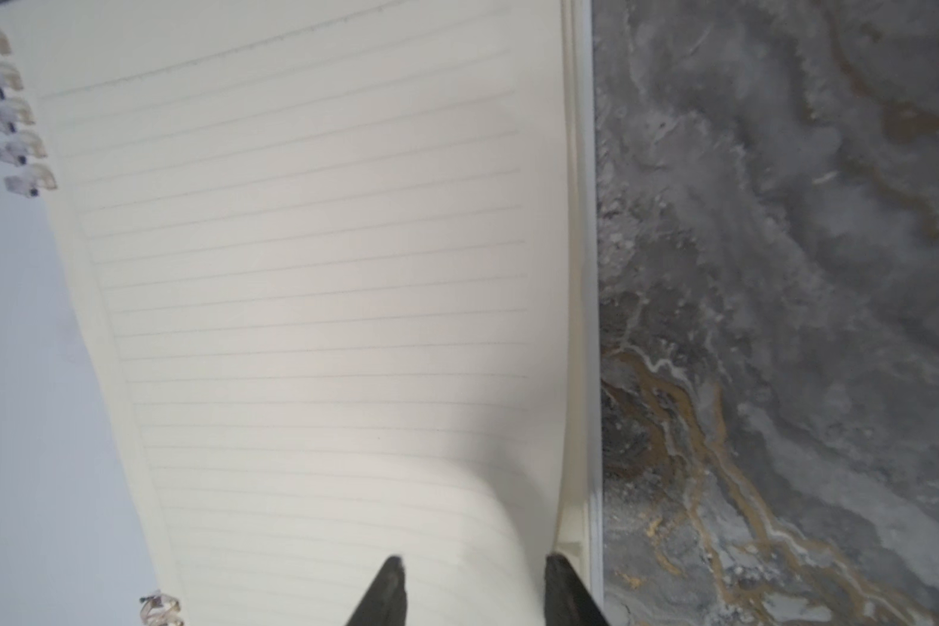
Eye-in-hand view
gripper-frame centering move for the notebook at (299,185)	5.2 cm to the left, then 7.6 cm up
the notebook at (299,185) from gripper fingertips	11.0 cm
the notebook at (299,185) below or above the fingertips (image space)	above
